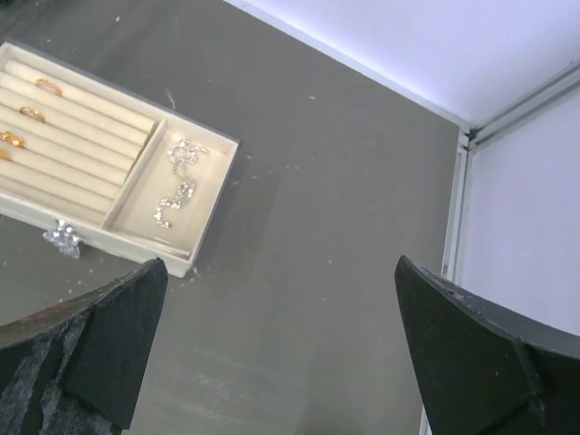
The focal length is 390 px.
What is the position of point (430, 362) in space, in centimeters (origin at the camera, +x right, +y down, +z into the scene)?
(4.2, 4.3, 11.4)

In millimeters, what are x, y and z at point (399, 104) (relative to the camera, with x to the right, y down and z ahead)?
(182, -188, 635)

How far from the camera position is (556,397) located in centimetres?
6.1

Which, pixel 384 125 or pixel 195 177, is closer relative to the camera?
pixel 195 177

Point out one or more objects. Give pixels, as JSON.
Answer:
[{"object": "thin silver chain", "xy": [188, 190]}]

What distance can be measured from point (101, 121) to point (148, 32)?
0.679 ft

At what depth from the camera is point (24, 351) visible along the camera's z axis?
0.069 metres

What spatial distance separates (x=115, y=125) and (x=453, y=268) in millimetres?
486

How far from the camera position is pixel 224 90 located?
53.0cm

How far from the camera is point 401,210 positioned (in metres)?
0.571

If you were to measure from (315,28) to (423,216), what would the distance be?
341 mm

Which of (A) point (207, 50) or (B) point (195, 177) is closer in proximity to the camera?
(B) point (195, 177)

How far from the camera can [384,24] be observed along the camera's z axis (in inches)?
22.36

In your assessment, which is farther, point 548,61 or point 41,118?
point 548,61

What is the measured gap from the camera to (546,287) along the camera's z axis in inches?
17.98

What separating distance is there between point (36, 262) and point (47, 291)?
32 millimetres

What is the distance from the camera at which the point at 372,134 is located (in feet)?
1.953

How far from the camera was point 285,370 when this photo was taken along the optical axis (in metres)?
0.446
